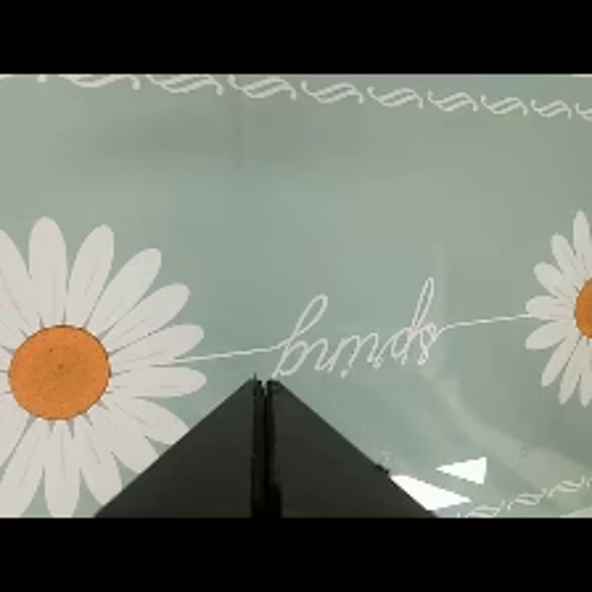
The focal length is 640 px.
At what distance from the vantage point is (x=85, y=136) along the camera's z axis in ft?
0.795

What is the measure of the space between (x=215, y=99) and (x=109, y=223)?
68 millimetres

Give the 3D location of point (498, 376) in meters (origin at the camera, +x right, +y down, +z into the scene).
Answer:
(0.125, 0.040, 0.358)

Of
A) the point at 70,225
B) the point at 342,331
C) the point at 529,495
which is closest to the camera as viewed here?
the point at 70,225

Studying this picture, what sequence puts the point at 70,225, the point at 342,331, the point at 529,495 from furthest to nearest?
1. the point at 529,495
2. the point at 342,331
3. the point at 70,225

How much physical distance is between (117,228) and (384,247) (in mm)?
130

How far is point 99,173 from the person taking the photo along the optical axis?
0.808 ft

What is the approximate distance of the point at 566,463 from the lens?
0.396 meters

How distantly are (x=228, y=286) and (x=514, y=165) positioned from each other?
0.176 m

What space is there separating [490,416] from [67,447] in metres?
0.231

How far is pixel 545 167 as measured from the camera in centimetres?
35.3

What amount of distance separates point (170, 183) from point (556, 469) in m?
0.295

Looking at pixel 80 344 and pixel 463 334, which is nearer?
pixel 80 344

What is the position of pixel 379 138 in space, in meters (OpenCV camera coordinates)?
(0.049, -0.080, 0.302)

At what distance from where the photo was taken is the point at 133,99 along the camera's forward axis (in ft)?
0.816

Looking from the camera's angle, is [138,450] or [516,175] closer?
[138,450]

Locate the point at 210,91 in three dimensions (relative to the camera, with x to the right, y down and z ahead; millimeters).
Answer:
(-27, -89, 262)

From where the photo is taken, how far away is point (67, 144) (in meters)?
0.240

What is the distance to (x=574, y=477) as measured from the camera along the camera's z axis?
401 mm

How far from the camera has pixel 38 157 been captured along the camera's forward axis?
0.236 metres

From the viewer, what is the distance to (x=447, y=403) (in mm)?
344

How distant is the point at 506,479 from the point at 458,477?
0.125 feet

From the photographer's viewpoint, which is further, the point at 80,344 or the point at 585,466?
the point at 585,466
